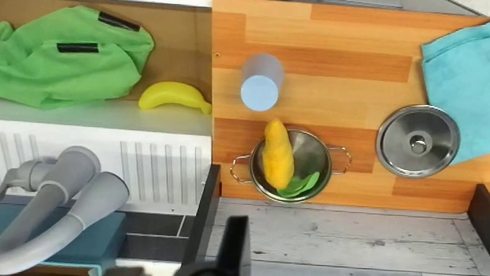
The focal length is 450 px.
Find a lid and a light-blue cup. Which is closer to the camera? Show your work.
Lid: pixel (417, 143), depth ≈ 54.8 cm
Light-blue cup: pixel (263, 70), depth ≈ 46.6 cm
Comparison: 46.6 < 54.8
Answer: light-blue cup
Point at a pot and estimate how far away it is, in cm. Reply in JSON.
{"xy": [310, 151], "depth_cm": 55.0}
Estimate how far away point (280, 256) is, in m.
0.495
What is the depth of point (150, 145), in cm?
56.0
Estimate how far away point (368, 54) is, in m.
0.505
